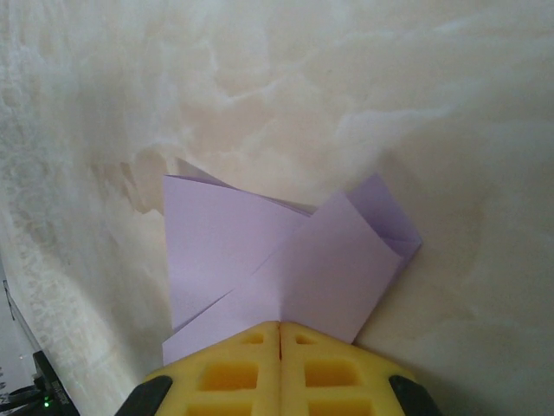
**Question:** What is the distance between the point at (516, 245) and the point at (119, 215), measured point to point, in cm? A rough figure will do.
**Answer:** approx. 15 centimeters

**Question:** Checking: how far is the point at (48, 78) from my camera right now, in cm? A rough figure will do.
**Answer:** approx. 19 centimeters

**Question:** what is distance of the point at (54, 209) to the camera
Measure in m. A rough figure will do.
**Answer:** approx. 0.24 meters

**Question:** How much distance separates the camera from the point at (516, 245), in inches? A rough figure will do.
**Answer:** approx. 2 inches

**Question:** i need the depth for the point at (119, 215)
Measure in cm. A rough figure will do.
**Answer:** approx. 16 centimeters

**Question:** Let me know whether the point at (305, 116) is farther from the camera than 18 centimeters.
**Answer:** no

